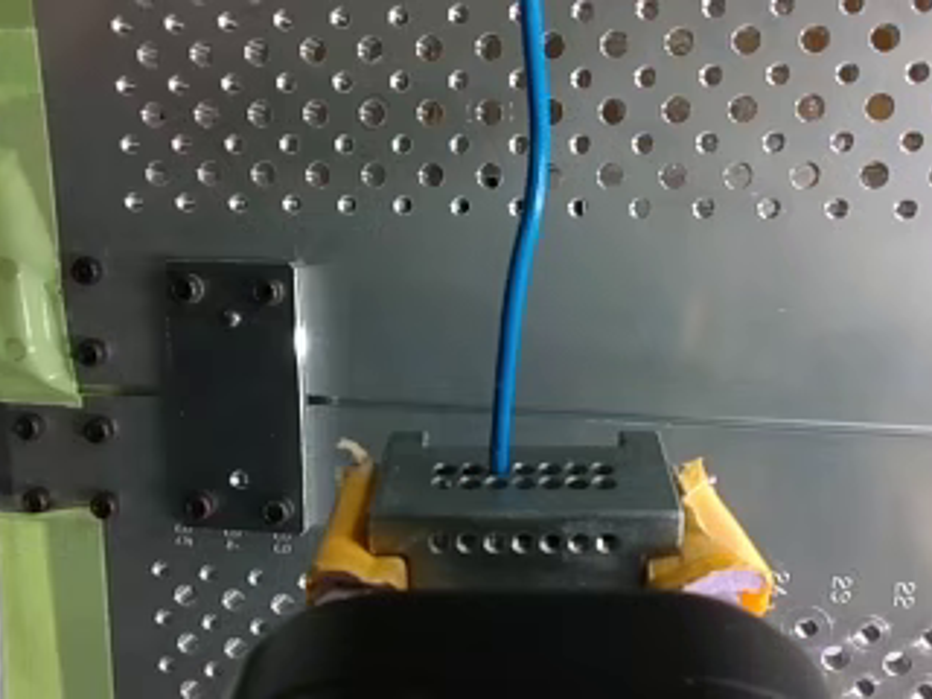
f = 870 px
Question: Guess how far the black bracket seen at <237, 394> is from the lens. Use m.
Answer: 0.318 metres

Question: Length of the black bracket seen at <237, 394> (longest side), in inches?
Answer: 3.9 inches

